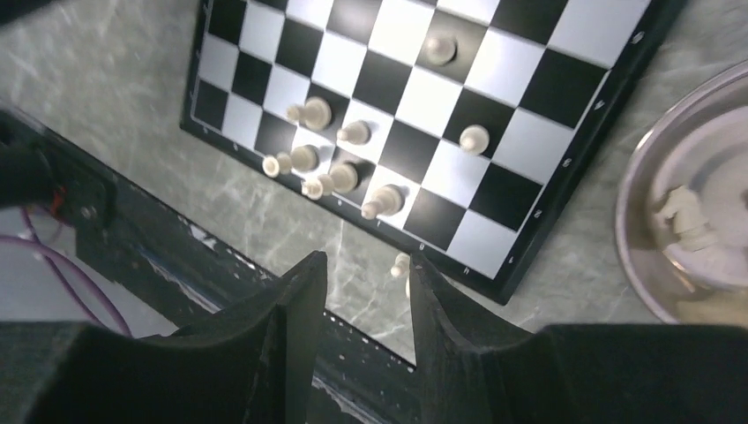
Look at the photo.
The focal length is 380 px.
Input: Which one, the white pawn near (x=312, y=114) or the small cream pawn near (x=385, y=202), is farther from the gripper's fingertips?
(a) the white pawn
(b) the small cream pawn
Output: (a) the white pawn
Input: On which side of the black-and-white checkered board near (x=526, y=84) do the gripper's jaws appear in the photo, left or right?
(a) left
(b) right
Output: (a) left
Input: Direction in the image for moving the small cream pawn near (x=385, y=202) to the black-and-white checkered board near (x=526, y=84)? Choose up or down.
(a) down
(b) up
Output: (b) up
